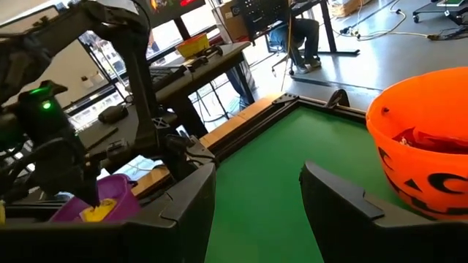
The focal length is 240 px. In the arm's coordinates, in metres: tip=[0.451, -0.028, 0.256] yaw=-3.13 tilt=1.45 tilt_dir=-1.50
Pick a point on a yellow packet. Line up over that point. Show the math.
Yellow packet: at (91, 215)
Spot straight below the gripper: below the picture
Error right in the picture ≈ -0.354 m
Error up in the picture ≈ 0.207 m
Picture right, in the arm's axes = (cos(yaw), sin(yaw)) = (cos(-3.13), sin(-3.13)) = (-1.000, -0.012)
Picture up, in the arm's axes = (-sin(yaw), cos(yaw)) = (0.012, -1.000)
Move = error right × picture right + error up × picture up = -0.354 × (-1.000, -0.012) + 0.207 × (0.012, -1.000) = (0.356, -0.203) m
Target = tip + move = (0.451, -0.028) + (0.356, -0.203) = (0.807, -0.231) m
Distance to move = √(0.356² + (-0.203)²) = 0.410 m
Lined up already (within 0.02 m)? 0.410 ≥ 0.02, so no
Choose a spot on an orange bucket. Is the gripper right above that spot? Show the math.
Orange bucket: at (421, 104)
Spot straight below the gripper: below the picture
Error right in the picture ≈ 0.208 m
Error up in the picture ≈ 0.230 m
Picture right, in the arm's axes = (cos(yaw), sin(yaw)) = (cos(-3.13), sin(-3.13)) = (-1.000, -0.012)
Picture up, in the arm's axes = (-sin(yaw), cos(yaw)) = (0.012, -1.000)
Move = error right × picture right + error up × picture up = 0.208 × (-1.000, -0.012) + 0.230 × (0.012, -1.000) = (-0.205, -0.232) m
Target = tip + move = (0.451, -0.028) + (-0.205, -0.232) = (0.246, -0.260) m
Distance to move = √((-0.205)² + (-0.232)²) = 0.310 m
Lined up (within 0.02 m)? 0.310 ≥ 0.02, so no
